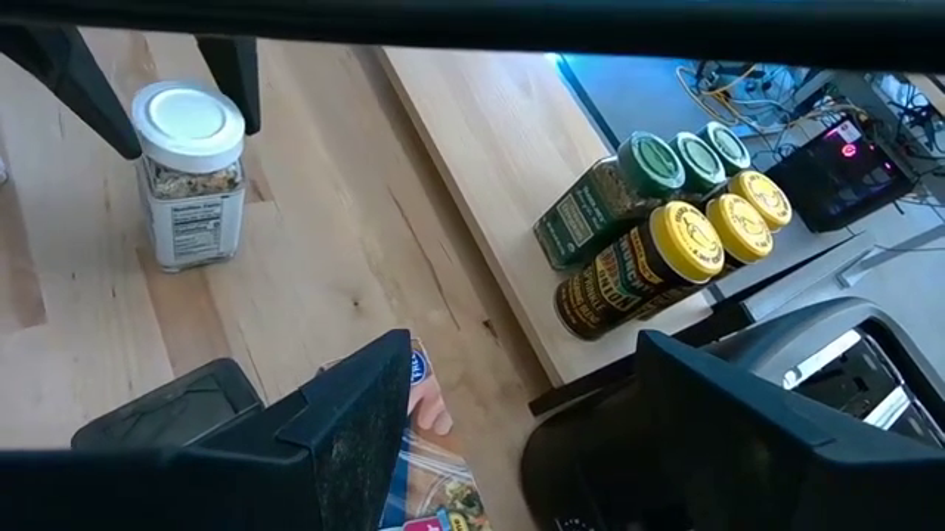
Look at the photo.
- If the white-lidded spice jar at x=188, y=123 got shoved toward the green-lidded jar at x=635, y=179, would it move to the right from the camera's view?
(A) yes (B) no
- A
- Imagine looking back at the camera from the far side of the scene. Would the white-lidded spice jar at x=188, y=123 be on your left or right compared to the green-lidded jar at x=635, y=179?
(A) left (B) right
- B
